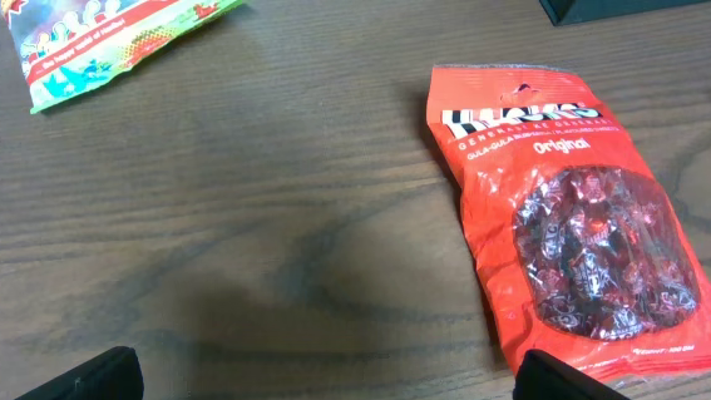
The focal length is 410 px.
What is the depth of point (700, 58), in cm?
25.8
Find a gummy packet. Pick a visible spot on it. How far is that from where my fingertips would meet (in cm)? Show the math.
Where the fingertips would meet: pixel (321, 370), depth: about 9.5 cm
Gummy packet: pixel (600, 290), depth: about 17.2 cm
Forward = object depth - fingertip depth = 17.2 - 9.5 = 7.7 cm
Right of the fingertips: about 11.8 cm
Down from the fingertips: about -0.6 cm
Straight-line distance = sqrt(forward^2 + right^2 + down^2) = sqrt(7.7^2 + 11.8^2 + (-0.6)^2) = 14.1 cm
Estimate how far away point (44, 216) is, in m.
0.21
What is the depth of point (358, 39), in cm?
26.0
